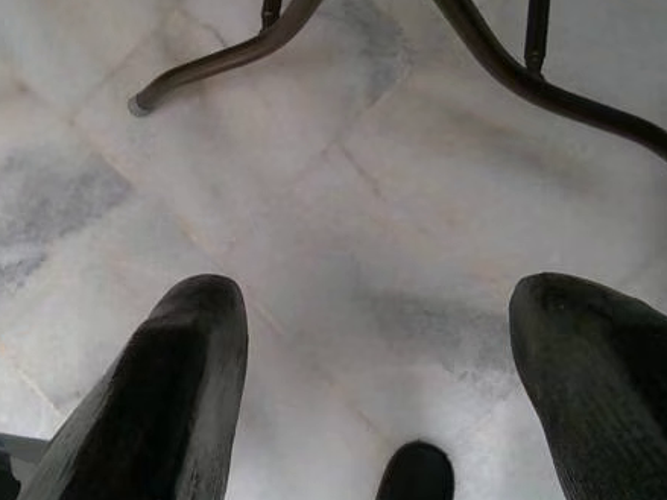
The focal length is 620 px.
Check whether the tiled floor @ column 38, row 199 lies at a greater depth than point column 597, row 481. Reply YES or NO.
YES.
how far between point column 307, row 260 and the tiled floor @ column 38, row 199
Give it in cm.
35.9
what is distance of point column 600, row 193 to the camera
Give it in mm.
667
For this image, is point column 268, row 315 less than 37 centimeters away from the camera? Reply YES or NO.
NO.
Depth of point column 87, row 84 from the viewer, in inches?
31.1
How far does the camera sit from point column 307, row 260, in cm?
69.3
